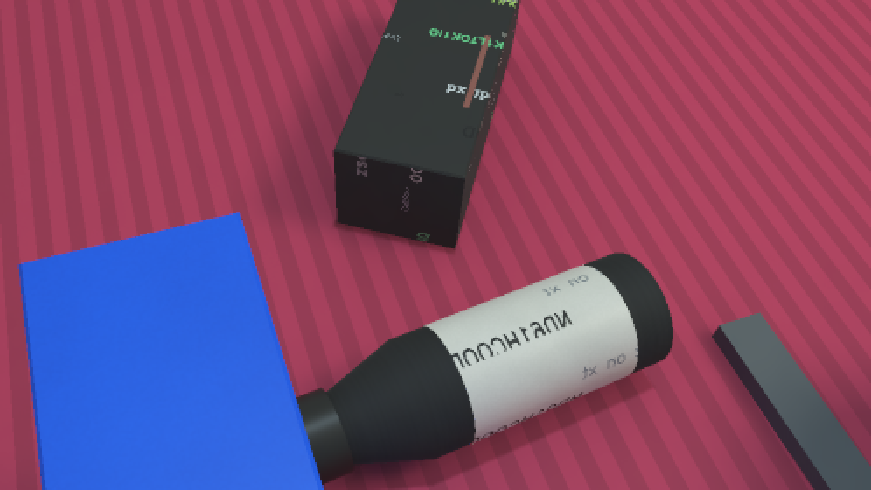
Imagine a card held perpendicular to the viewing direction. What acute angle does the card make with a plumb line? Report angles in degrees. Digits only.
52
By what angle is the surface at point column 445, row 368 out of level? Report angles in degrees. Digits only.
10
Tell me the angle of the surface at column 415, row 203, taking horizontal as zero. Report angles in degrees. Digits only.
90
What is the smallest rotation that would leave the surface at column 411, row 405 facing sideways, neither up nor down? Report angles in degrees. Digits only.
56
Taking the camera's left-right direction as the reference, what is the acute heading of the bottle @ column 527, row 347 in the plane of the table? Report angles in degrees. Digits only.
27
